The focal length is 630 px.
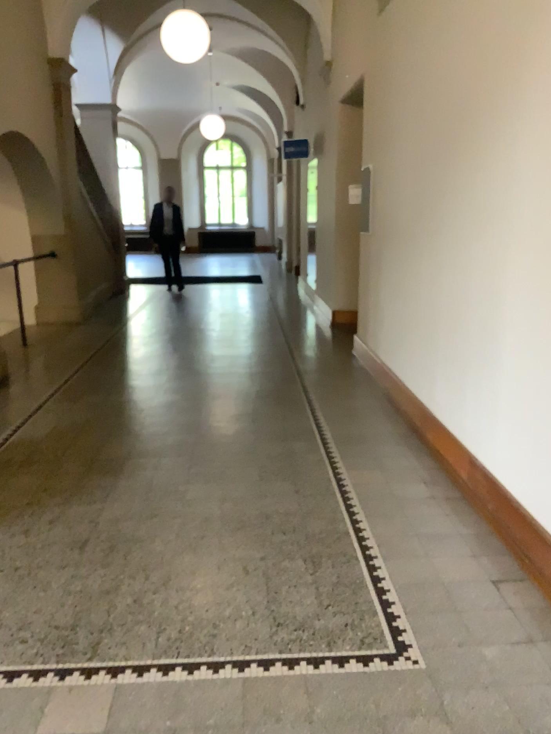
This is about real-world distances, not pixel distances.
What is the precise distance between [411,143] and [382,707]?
131 inches

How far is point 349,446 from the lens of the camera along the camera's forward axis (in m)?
3.97

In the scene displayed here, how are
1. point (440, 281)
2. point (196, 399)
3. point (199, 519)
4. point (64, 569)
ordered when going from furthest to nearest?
point (196, 399) > point (440, 281) > point (199, 519) > point (64, 569)

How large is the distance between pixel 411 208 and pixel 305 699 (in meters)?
3.11

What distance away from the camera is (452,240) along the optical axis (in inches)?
131

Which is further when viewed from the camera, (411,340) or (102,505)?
(411,340)

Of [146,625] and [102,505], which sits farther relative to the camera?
[102,505]

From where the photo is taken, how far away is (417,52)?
12.7 ft

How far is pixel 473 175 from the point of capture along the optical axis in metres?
3.03

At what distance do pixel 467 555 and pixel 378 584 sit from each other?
0.46 meters

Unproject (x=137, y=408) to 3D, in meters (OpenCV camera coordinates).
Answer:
(-1.04, 0.31, 4.77)

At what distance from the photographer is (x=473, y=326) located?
10.0 feet

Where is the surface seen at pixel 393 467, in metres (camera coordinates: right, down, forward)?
(0.68, 0.57, 3.64)

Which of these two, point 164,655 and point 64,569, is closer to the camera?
point 164,655

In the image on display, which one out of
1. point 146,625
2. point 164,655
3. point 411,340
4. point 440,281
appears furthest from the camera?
point 411,340

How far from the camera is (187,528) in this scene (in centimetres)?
296

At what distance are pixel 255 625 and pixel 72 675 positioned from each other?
2.05 ft

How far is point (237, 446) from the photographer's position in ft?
13.1

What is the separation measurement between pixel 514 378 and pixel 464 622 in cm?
100

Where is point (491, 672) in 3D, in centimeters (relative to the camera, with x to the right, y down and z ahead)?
(69, 98, 203)

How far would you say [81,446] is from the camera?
4.00m

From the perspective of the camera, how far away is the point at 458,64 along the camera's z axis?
319cm

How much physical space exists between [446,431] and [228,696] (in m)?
2.06
